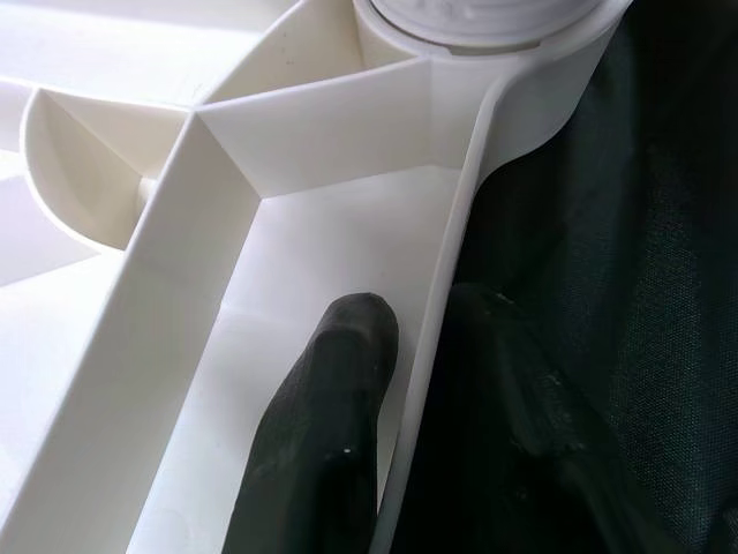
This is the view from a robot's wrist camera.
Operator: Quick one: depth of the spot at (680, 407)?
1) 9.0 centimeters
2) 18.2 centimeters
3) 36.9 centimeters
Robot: 1
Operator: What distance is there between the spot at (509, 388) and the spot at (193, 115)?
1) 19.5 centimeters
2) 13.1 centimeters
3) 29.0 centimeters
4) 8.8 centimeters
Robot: 4
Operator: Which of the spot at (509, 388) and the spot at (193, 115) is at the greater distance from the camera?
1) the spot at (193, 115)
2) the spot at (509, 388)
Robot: 1
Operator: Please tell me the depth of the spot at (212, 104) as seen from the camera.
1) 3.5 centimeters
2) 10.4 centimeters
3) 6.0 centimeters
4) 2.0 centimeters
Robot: 2
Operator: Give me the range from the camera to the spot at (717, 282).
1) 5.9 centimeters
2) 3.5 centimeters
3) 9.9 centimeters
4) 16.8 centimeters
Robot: 3
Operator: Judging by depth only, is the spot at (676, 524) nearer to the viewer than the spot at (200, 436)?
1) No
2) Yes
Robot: 2
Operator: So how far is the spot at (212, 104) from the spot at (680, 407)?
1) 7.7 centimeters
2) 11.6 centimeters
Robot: 2
